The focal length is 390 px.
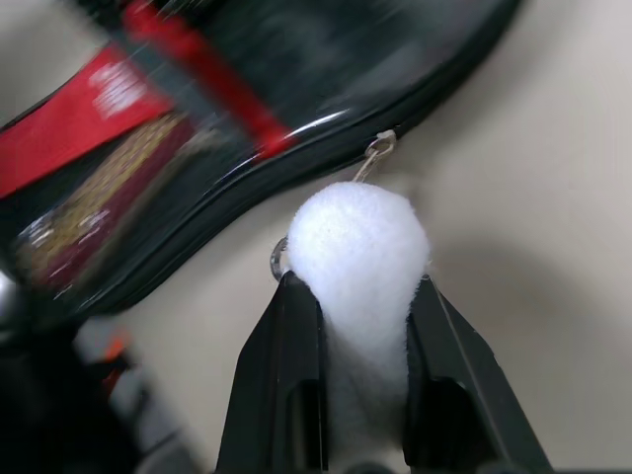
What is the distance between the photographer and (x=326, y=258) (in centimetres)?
7.1

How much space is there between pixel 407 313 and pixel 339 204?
0.078 ft

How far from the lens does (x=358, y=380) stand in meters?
0.067

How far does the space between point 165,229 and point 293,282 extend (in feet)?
0.260

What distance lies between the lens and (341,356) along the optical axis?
6.7cm

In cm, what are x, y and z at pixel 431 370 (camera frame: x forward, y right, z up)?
(5.8, 1.8, -2.0)

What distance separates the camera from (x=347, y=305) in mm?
67

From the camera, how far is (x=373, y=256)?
6.9 centimetres

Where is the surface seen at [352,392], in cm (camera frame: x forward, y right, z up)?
(6.7, 0.7, -2.7)

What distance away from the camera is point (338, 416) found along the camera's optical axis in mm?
68

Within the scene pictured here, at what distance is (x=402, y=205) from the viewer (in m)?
0.078

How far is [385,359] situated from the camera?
6.6cm

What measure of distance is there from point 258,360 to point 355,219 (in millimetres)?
30

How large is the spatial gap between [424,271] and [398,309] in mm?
12

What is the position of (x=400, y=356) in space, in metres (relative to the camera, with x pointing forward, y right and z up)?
(0.066, 0.015, -0.020)

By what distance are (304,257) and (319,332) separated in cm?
1.6

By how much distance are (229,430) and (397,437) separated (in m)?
0.031

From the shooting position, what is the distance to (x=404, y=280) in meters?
0.069
